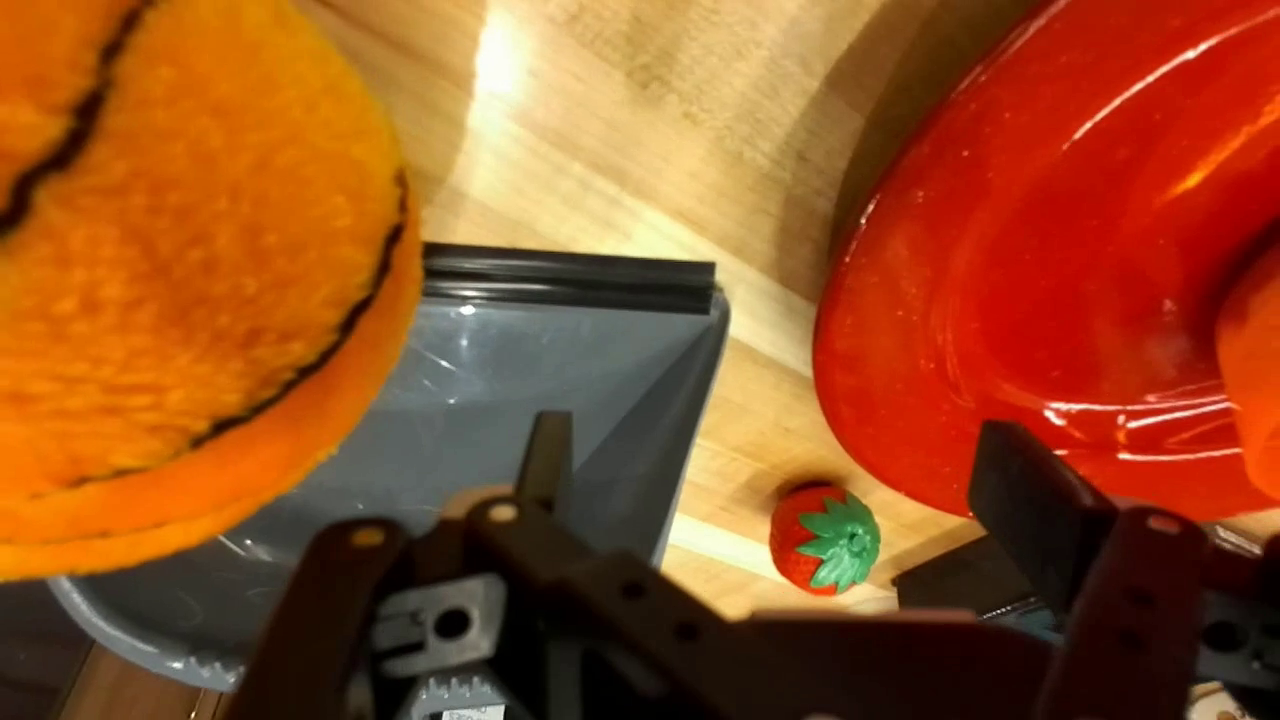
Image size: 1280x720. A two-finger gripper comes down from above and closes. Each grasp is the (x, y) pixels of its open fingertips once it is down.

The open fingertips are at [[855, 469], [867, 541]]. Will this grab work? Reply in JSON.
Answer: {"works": true}

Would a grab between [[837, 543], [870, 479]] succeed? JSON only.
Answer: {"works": true}

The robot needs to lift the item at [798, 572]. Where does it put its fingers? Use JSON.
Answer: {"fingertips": [[756, 535], [883, 495]]}

